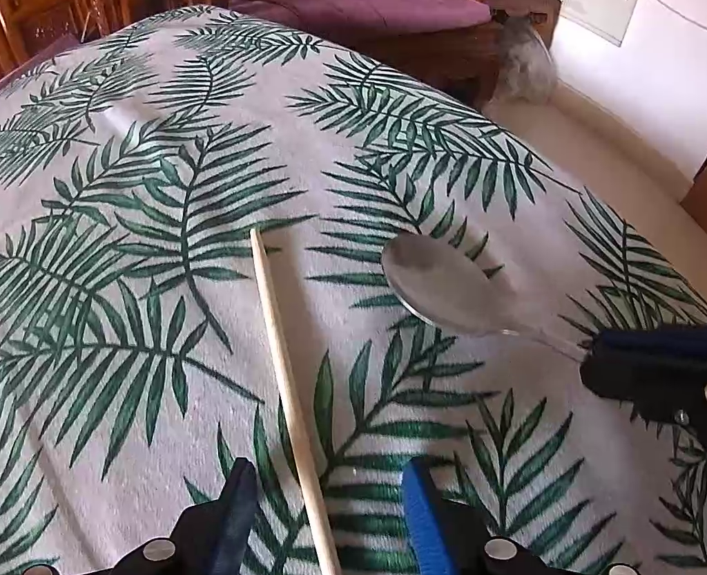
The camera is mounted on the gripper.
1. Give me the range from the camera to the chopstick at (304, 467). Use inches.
4.7 in
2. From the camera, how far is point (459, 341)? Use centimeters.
15.3 cm
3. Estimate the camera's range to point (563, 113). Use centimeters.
135.0 cm
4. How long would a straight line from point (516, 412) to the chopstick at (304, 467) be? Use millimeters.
75 mm
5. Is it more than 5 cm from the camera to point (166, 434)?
Yes
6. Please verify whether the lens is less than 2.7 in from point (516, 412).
No
